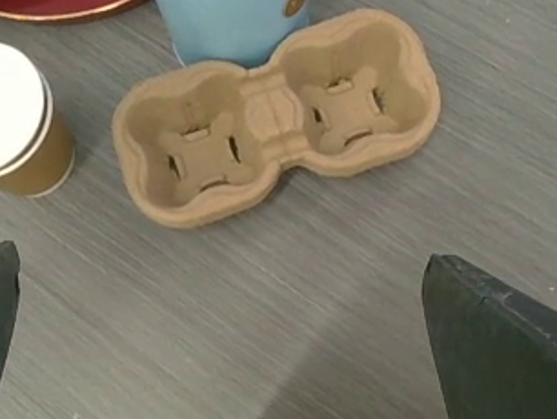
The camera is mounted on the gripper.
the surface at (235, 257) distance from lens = 50.4 cm
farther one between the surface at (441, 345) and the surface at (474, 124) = the surface at (474, 124)
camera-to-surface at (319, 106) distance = 51.3 cm
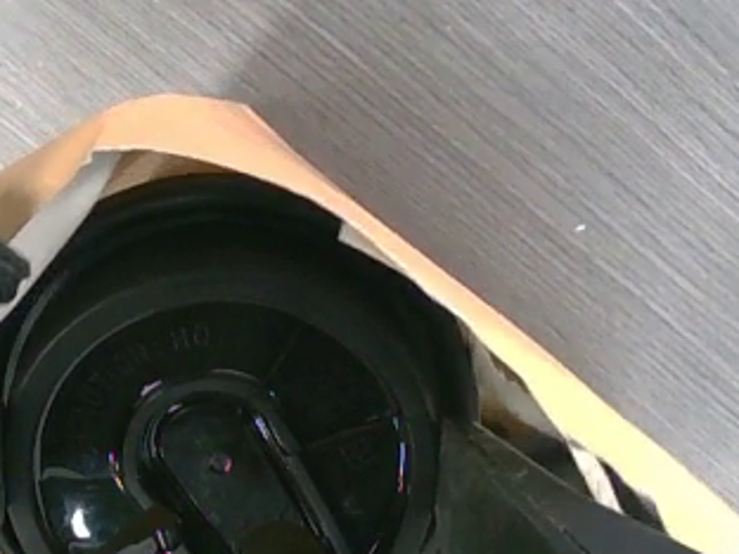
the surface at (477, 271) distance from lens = 38.0 cm
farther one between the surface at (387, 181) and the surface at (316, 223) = the surface at (387, 181)
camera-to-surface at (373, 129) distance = 36.4 cm
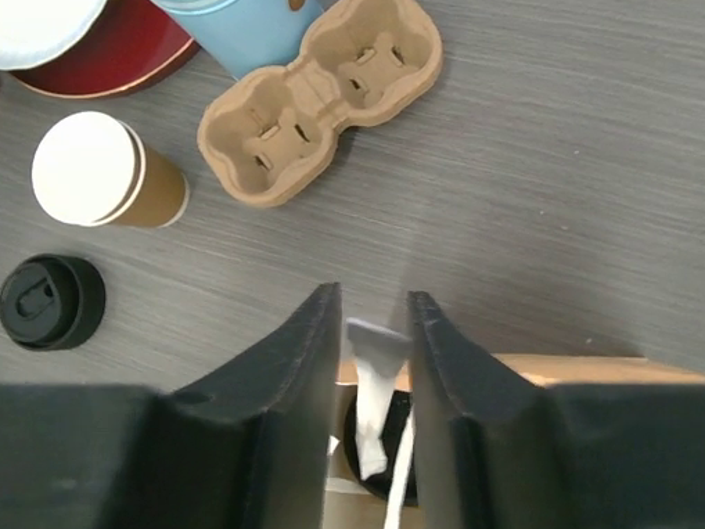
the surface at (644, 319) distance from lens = 41.0 cm
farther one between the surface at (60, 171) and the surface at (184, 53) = the surface at (184, 53)
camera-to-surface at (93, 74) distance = 54.3 cm
